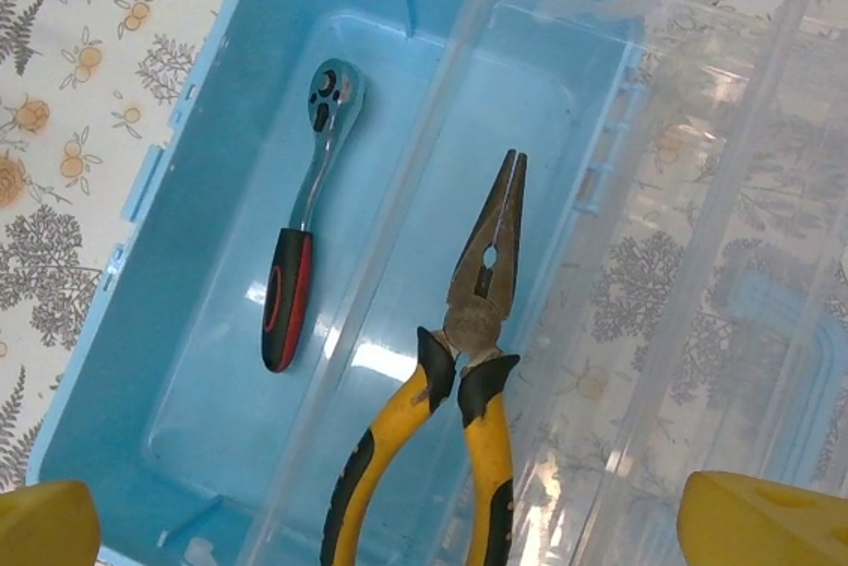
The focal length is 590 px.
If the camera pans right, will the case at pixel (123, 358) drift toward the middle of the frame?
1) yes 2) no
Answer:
2
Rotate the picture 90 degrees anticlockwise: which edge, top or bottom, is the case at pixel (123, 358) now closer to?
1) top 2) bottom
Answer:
2
